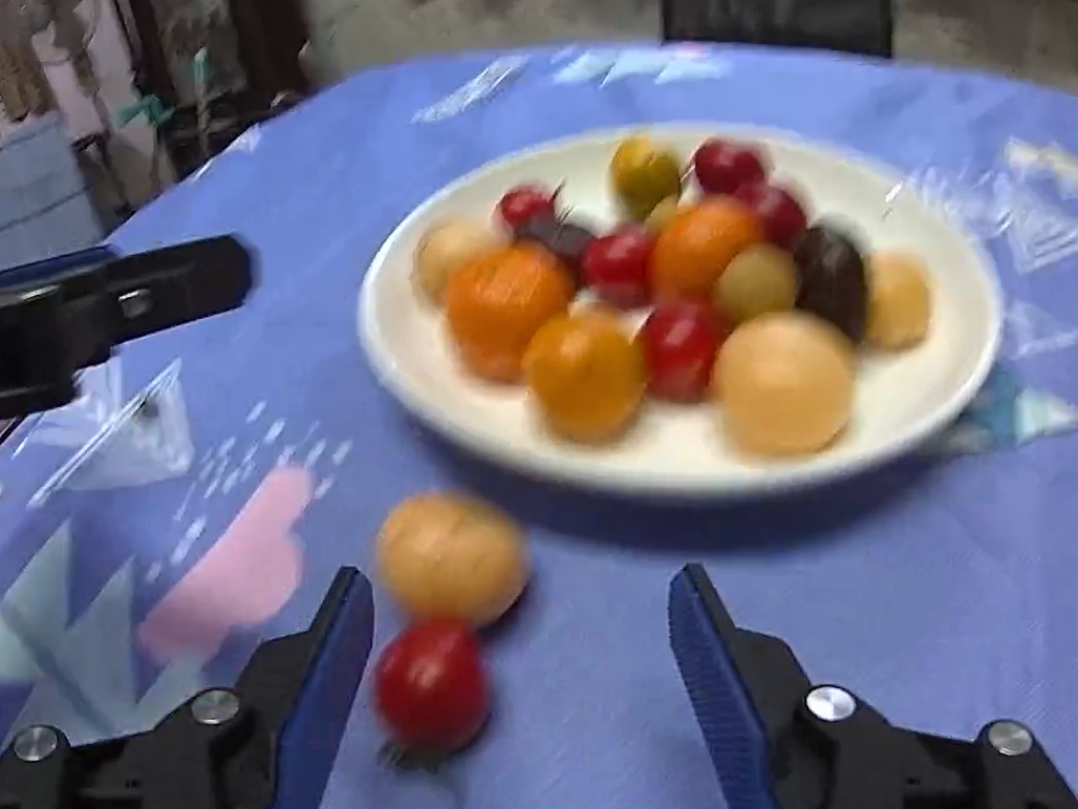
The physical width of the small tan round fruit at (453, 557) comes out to 40mm.
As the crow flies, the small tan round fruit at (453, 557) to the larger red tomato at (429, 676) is 31mm.
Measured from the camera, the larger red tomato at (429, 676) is 141mm away.
